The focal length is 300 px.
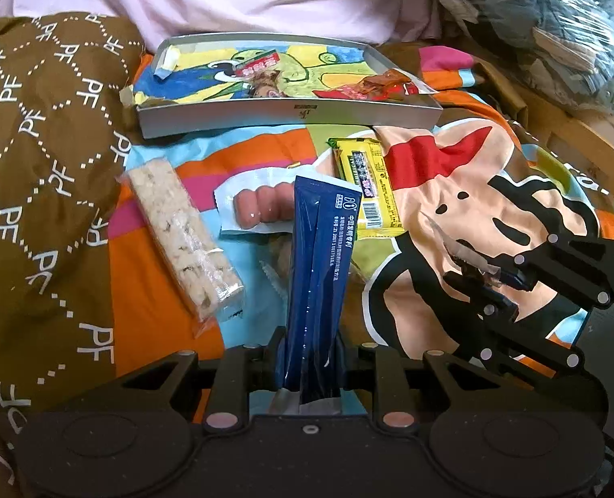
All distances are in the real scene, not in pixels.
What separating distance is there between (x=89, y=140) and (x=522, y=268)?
0.355 meters

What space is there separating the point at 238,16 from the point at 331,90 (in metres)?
0.224

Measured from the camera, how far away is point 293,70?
0.385 meters

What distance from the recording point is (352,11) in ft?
1.458

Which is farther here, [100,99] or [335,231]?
[100,99]

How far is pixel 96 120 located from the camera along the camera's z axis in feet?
0.707

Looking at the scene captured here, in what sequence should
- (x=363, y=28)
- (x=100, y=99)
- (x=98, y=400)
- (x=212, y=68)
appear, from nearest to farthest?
1. (x=98, y=400)
2. (x=100, y=99)
3. (x=212, y=68)
4. (x=363, y=28)

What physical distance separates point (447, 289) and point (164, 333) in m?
0.213

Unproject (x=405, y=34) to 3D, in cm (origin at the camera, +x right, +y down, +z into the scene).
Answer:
(20.3, -45.6, 49.2)

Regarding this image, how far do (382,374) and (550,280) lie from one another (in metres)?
0.136

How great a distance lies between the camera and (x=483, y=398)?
0.060m

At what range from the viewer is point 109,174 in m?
0.229

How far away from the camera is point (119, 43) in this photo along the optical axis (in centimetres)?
25.3

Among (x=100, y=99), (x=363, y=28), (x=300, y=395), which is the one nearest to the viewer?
(x=300, y=395)

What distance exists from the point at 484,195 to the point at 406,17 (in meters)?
0.477

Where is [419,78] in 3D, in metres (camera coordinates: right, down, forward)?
(0.170, -0.262, 0.384)

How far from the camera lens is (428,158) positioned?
310 millimetres

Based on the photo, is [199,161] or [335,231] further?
[199,161]

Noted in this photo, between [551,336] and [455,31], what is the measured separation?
69.0cm

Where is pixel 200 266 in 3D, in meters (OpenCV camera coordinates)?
(-0.067, 0.010, 0.182)

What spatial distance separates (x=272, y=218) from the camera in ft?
0.749

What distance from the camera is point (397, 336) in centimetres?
18.8
